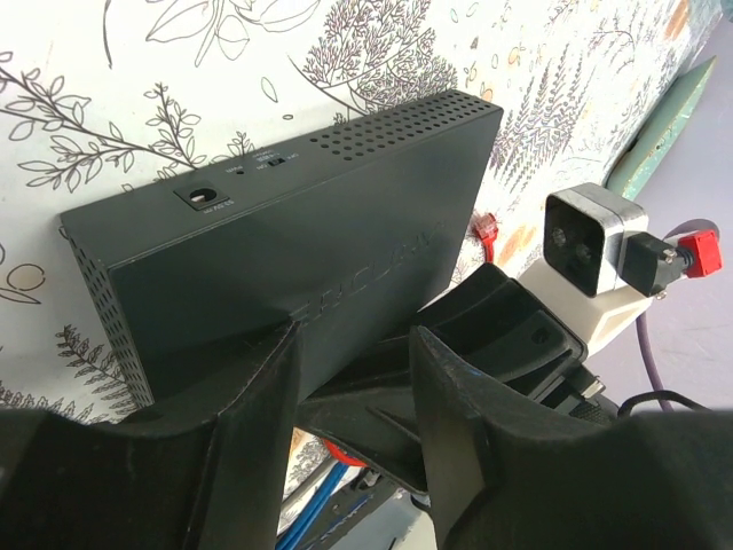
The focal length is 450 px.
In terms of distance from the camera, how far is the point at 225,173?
0.12 m

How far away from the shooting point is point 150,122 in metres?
0.10

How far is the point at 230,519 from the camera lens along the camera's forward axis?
71mm

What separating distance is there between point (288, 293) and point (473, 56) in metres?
0.13

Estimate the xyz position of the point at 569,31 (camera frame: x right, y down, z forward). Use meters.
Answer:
(0.120, -0.140, 0.250)

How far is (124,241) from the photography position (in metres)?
0.09

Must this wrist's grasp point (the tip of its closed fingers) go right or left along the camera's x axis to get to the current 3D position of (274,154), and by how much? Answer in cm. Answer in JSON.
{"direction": "left", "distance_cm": 2.3}

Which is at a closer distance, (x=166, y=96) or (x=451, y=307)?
(x=166, y=96)

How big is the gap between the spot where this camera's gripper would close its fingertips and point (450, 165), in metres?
0.07

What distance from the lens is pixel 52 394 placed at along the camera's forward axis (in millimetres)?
122

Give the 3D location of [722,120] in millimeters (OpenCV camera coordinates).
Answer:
(500, -217, 608)

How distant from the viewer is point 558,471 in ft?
0.15

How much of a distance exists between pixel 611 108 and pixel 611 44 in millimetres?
104

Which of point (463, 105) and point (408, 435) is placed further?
point (408, 435)

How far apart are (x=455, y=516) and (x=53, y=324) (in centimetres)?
10.4

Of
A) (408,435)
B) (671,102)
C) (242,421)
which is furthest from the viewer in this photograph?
(671,102)

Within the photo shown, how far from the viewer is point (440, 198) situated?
0.18 metres

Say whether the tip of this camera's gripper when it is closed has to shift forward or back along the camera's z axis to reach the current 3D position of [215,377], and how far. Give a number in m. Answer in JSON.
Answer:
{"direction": "back", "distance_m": 0.054}

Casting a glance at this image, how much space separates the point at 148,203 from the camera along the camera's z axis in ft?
0.34

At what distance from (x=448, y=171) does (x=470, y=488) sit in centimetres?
12.8

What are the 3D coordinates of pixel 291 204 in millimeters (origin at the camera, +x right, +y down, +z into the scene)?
(-17, -20, 117)

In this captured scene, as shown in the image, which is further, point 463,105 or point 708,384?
point 708,384

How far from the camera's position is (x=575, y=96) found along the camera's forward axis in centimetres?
31.4

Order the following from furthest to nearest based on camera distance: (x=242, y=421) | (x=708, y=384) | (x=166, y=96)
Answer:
(x=708, y=384)
(x=166, y=96)
(x=242, y=421)

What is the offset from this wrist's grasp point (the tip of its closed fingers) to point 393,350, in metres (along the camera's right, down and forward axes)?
(0.018, 0.014, 0.057)

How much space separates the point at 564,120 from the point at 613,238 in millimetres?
173

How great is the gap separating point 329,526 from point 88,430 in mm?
451
